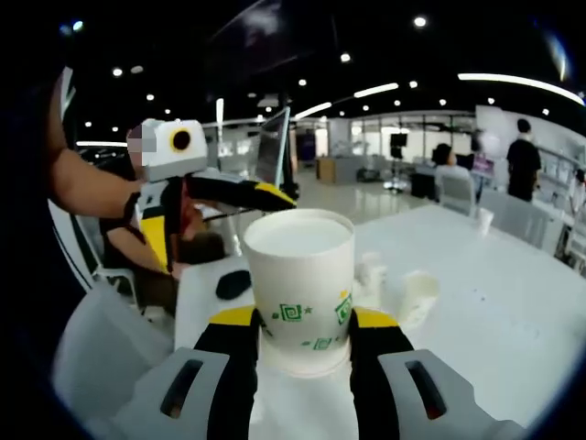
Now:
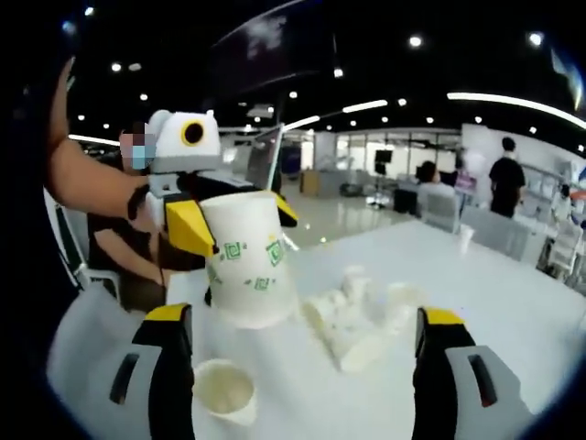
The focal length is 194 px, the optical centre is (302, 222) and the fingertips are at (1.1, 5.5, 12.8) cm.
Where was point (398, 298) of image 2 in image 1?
[417, 287]
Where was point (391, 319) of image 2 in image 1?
[409, 310]
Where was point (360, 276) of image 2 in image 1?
[377, 264]
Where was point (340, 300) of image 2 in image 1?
[356, 289]
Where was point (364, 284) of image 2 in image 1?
[381, 273]
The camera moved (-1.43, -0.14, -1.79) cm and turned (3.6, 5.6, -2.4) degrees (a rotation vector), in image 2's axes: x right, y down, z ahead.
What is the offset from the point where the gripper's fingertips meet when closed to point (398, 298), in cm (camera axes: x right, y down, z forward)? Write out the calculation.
Same point in image 1: (417, 287)
Lens distortion: too large to triangulate
Depth by eye ≈ 29.0 cm
Right of the camera ≈ 16.8 cm
Down from the camera ≈ 13.1 cm
Offset = (right, down, depth) − fingertips = (16.8, 13.1, 29.0) − (1.1, 5.5, 12.8) = (15.7, 7.6, 16.2) cm
Between the fingers? no
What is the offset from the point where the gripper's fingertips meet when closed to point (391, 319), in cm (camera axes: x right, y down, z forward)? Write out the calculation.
Same point in image 1: (409, 310)
Lens distortion: too large to triangulate
Depth by eye ≈ 28.9 cm
Right of the camera ≈ 15.9 cm
Down from the camera ≈ 17.2 cm
Offset = (right, down, depth) − fingertips = (15.9, 17.2, 28.9) − (1.1, 5.5, 12.8) = (14.8, 11.7, 16.1) cm
Between the fingers? no
